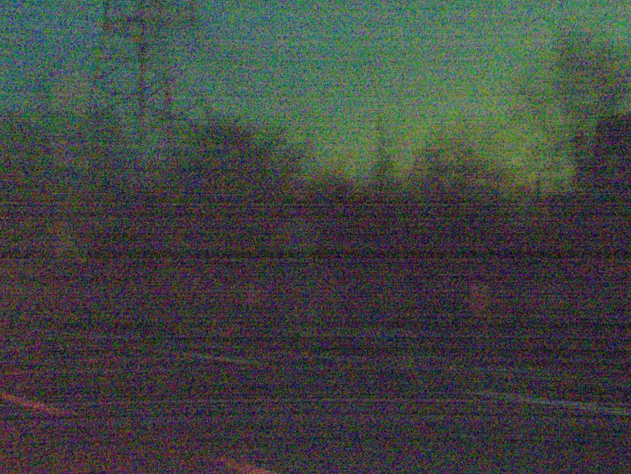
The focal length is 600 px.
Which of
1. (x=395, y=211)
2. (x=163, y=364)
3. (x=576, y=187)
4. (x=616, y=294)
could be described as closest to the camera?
(x=616, y=294)

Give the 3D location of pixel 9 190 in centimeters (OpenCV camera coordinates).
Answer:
(-2339, -342, 4704)

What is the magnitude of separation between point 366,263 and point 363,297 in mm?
1824

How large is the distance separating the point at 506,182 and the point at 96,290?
22154 mm

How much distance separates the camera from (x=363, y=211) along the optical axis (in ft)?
77.2

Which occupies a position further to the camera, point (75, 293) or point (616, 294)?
point (75, 293)

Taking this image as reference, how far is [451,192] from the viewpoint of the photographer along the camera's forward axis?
72.4 feet

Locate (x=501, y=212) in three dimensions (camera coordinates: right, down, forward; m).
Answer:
(6.36, -0.81, 20.08)

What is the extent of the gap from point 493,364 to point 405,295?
3.78m

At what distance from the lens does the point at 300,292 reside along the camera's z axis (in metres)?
23.2

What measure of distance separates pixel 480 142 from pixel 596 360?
922 cm

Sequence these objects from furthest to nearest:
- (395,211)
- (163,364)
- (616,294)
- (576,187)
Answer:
(163,364) > (395,211) > (576,187) > (616,294)

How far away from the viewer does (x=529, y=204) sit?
66.0 feet

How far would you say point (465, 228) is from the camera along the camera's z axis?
21.6 metres

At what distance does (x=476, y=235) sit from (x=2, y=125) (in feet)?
257

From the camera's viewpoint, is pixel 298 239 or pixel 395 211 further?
pixel 298 239

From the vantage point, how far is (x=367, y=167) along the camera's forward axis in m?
26.0

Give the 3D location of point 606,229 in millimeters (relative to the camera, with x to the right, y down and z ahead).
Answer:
(9126, -245, 18243)

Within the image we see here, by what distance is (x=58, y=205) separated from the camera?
130 ft

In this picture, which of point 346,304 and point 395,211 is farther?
point 395,211

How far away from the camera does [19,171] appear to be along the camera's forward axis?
4382 centimetres

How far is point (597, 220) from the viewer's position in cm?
1842

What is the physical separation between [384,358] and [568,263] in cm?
762
